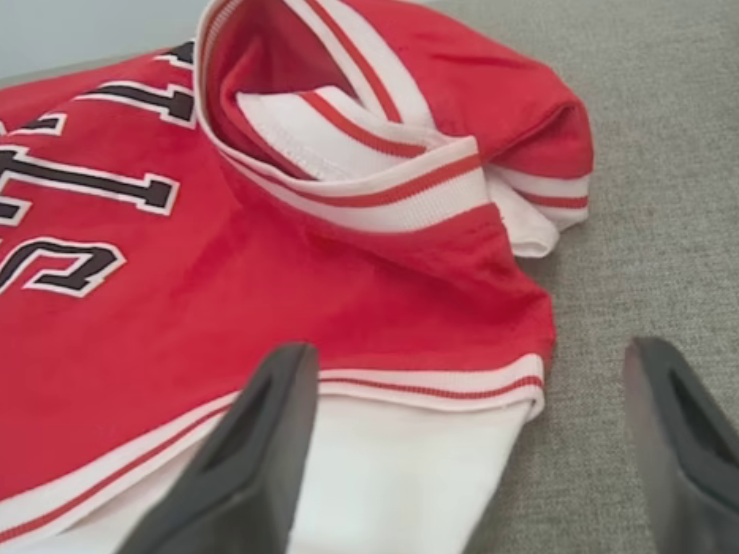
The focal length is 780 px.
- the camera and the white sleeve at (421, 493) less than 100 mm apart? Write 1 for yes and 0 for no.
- 0
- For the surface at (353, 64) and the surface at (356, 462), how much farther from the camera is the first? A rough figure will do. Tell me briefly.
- About 38 mm further away.
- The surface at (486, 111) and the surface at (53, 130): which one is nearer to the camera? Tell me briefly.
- The surface at (486, 111) is nearer the lens.
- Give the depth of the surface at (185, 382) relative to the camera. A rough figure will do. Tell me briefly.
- Somewhere near 200 mm.
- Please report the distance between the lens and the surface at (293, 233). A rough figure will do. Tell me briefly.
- I'd say 218 mm.
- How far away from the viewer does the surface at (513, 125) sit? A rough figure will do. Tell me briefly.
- Roughly 190 mm.
